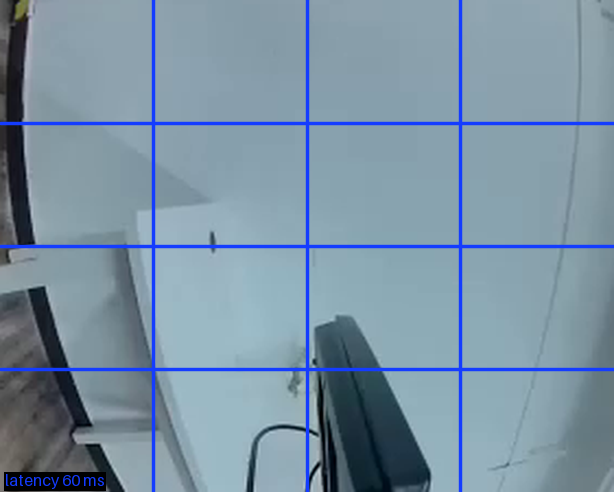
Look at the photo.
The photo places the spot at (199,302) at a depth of 838 mm.
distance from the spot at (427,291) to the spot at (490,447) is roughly 1039 mm
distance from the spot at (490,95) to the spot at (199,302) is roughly 1218 mm
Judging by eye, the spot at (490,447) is 1361 mm from the camera.
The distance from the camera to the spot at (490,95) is 1126 mm.
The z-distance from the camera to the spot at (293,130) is 1122 mm.
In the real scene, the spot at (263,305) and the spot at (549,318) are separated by 1302 mm, point to point.
